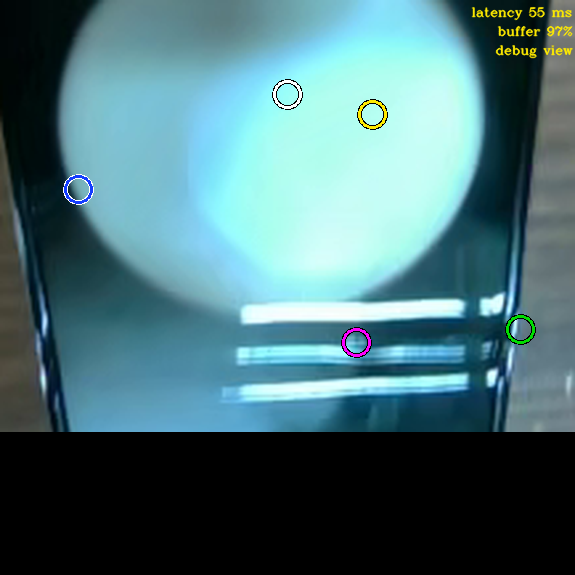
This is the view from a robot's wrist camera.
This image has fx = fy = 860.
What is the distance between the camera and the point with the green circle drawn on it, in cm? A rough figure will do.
14cm.
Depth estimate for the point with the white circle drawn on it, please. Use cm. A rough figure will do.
11cm.
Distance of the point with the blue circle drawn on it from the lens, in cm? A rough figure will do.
12cm.
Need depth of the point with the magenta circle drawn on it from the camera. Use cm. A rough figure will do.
13cm.
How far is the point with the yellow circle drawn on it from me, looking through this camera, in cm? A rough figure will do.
12cm.
